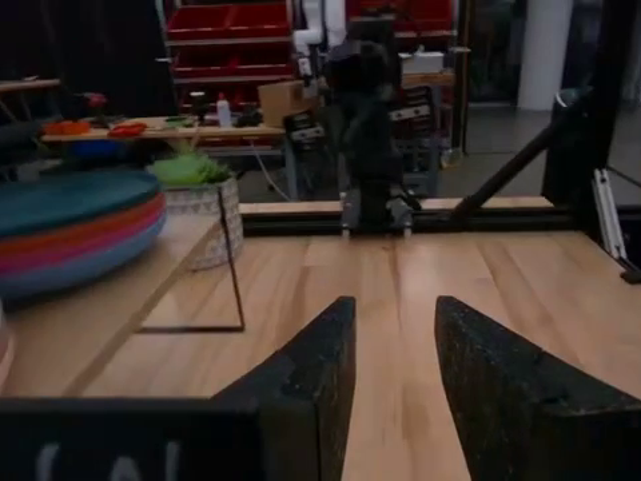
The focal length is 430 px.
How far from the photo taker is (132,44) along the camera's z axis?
384.8cm

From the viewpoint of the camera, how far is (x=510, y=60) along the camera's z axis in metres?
4.667

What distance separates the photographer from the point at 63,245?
30.0cm

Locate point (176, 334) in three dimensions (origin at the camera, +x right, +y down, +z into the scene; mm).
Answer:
(-167, 111, 524)

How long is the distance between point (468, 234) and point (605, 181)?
0.235 m

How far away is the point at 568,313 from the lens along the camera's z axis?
0.492m

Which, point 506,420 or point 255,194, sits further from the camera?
point 255,194

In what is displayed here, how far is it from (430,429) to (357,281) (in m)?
0.276

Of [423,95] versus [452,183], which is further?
[452,183]

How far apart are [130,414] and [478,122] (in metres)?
5.182

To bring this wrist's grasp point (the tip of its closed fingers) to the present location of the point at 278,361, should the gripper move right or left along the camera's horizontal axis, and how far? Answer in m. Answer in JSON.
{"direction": "left", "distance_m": 0.028}

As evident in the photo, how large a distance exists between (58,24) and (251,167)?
1.956 metres

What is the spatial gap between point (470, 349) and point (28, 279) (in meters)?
0.306

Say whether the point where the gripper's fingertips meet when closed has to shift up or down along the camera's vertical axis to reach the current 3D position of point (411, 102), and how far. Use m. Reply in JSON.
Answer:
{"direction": "up", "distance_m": 0.197}

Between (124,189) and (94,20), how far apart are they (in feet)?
13.858

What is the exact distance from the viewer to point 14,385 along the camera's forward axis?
9.43 inches

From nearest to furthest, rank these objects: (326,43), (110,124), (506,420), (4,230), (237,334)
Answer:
(506,420) → (4,230) → (237,334) → (326,43) → (110,124)

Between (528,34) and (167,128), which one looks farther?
(528,34)

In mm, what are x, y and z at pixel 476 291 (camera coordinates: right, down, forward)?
(207, 68, 555)

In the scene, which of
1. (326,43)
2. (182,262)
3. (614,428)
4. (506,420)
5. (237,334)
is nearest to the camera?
(614,428)

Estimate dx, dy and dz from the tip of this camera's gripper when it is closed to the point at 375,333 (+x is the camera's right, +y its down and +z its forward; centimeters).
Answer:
(4.3, 8.6, 38.2)

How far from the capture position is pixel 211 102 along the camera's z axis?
362.9cm

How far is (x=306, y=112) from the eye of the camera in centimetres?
55.4

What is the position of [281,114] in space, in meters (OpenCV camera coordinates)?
(-0.229, -0.757, 2.636)

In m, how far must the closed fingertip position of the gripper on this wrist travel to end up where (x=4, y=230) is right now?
0.278

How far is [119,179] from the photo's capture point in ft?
1.306

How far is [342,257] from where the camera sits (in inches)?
26.95
